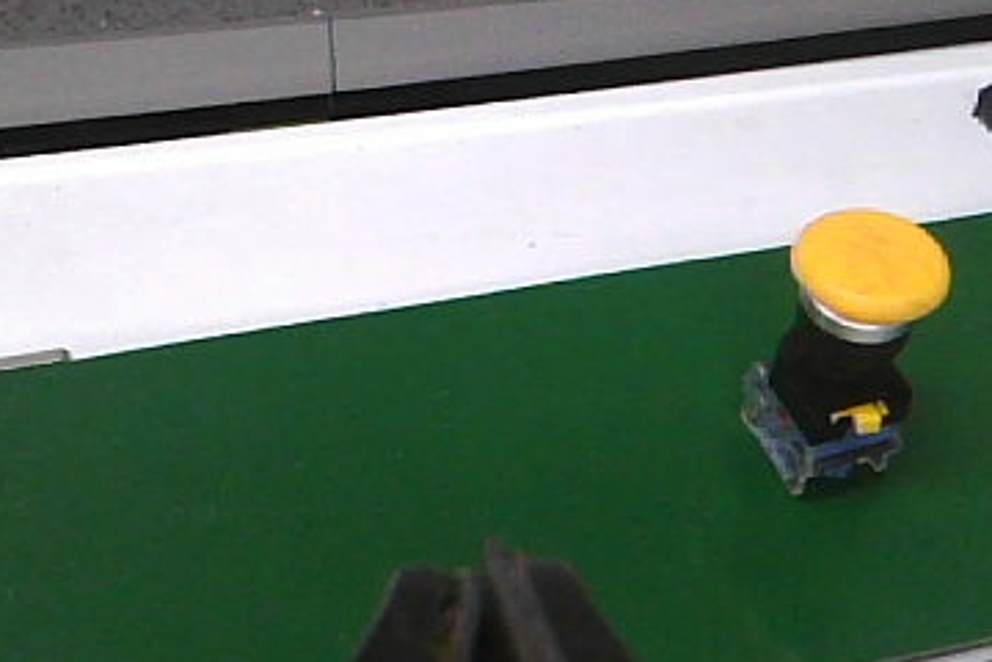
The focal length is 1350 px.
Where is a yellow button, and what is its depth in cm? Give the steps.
Position in the image: (872, 266)
Edges: (794, 267), (949, 267)
Span in pixels = 949 - 794 = 155 px
True span ≈ 3.6 cm
Depth = focal length * true span / span in pixels = 1350 * 3.6 / 155 = 31.4 cm
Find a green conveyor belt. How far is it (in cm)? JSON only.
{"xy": [75, 586], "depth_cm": 35.0}
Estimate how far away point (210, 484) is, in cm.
37.2
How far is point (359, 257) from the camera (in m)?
0.533
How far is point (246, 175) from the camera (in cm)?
56.6
